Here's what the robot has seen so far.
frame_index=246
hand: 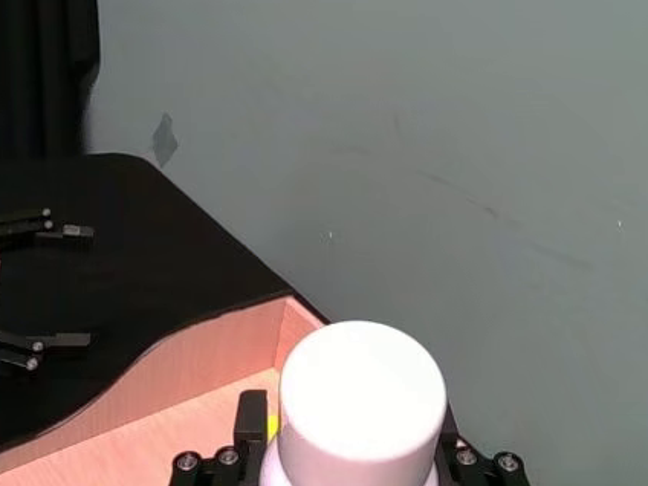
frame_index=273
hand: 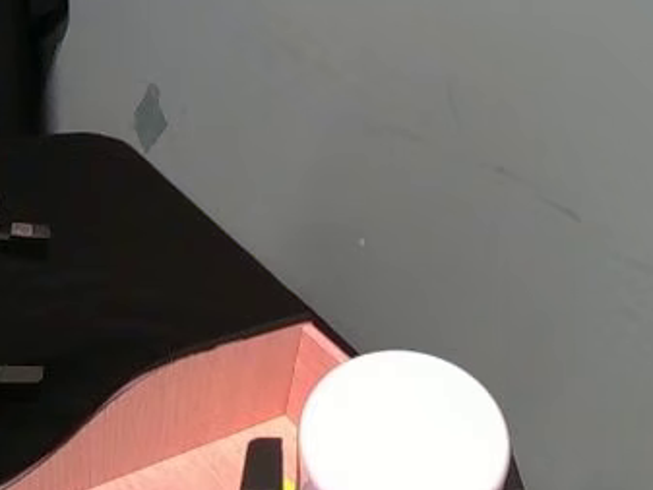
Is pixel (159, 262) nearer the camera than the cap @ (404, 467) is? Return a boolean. False
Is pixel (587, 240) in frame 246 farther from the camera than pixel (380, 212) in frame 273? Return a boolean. False
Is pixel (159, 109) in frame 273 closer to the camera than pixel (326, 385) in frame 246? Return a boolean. False
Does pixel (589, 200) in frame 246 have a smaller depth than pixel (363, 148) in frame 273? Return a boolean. True
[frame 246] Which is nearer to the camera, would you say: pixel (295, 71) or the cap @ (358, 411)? The cap @ (358, 411)
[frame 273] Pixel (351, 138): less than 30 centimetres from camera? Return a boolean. False
